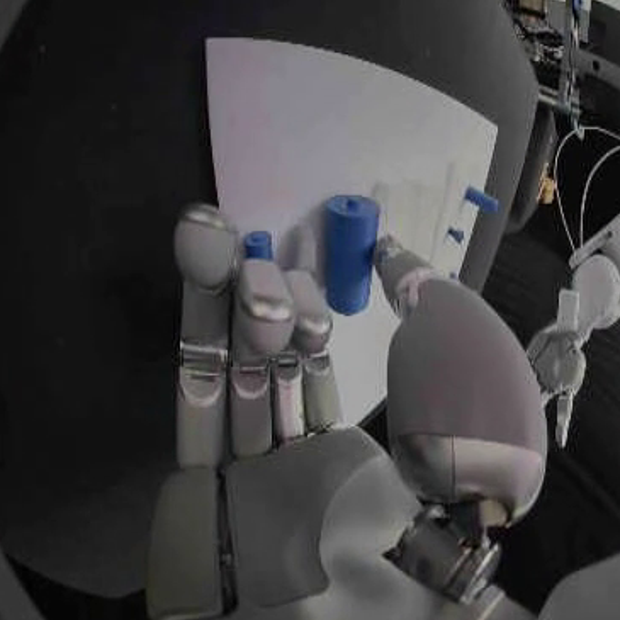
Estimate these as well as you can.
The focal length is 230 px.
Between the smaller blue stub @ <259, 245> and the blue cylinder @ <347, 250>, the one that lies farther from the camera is the blue cylinder.
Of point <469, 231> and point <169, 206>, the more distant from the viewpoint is point <469, 231>.
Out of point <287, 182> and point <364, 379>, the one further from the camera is point <364, 379>.
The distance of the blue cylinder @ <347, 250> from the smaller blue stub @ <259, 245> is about 5.4 cm.
